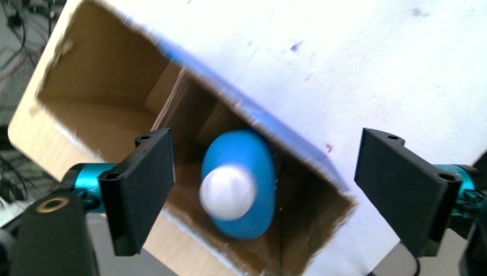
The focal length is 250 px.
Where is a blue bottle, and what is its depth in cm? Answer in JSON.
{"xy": [237, 189], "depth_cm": 14.6}
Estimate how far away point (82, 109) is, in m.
0.23
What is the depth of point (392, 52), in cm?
29.9
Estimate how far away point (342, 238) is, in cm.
33.6
